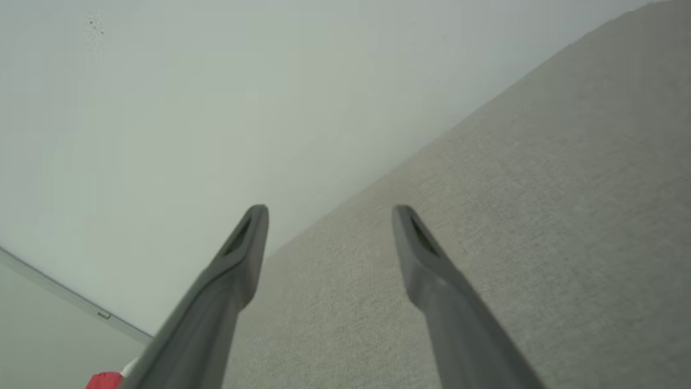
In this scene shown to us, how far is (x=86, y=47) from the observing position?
549 mm

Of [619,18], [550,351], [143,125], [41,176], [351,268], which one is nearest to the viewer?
[550,351]

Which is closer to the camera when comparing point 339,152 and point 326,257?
point 326,257

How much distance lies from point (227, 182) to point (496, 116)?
0.547 metres

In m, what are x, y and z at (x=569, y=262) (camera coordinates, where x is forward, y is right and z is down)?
(0.202, 0.144, 0.043)

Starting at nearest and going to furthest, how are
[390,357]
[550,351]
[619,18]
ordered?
[550,351] → [390,357] → [619,18]

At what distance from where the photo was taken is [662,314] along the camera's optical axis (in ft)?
0.506

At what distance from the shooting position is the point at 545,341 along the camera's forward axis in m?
0.181

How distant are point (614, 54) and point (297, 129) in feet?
1.580

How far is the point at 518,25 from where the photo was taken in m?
0.535

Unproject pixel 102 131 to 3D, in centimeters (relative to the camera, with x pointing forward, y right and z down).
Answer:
(63.2, -52.8, -13.8)

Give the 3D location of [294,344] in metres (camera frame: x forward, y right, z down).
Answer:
(0.319, -0.054, 0.158)

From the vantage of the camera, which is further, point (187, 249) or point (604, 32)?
point (187, 249)

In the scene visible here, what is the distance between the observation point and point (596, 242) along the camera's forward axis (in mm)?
201

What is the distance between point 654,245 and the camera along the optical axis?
0.585ft

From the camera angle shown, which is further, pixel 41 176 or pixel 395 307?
pixel 41 176

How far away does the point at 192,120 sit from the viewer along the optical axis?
2.031 feet

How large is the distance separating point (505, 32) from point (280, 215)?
57.3cm

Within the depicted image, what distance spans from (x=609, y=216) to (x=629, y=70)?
6.96 inches

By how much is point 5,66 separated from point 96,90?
19.9cm

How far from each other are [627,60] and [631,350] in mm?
283

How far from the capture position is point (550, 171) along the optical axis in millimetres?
263

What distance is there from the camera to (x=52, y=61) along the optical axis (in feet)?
1.837
